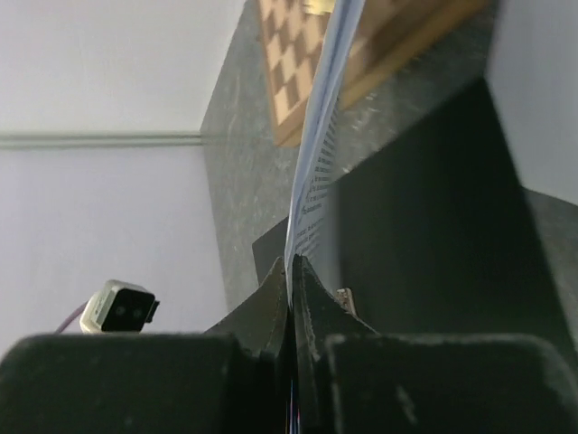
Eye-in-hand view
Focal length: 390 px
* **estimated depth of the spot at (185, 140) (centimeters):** 99.2
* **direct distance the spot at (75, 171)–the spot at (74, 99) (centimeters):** 18.6
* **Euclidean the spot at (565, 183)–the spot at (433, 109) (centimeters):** 10.3
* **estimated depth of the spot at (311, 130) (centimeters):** 14.3
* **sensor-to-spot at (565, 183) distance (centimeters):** 18.9
